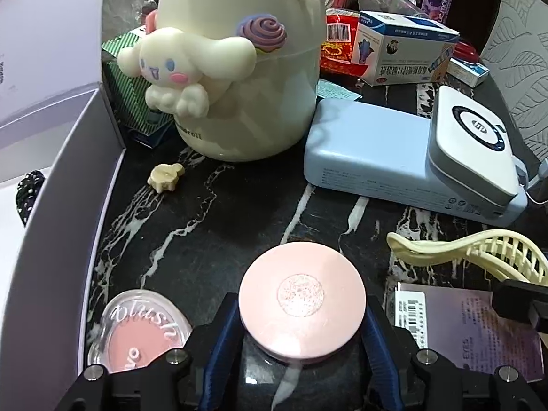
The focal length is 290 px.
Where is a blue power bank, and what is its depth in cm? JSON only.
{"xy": [375, 158], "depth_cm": 15.3}
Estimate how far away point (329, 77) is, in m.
0.27
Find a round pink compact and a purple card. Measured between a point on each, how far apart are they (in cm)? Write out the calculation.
Round pink compact: pixel (302, 306), depth ~ 10.6 cm
Purple card: pixel (465, 332), depth ~ 10.9 cm
Offset in the image plane ~ 7.6 cm
Depth offset = 10.9 - 10.6 = 0.3 cm
Straight-line distance = sqrt(offset in the image plane**2 + depth offset**2) = sqrt(7.6**2 + 0.3**2) = 7.6 cm
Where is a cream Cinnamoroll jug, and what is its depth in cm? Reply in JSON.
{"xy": [239, 50], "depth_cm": 8.8}
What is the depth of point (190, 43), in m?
0.10
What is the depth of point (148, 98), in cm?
12.4
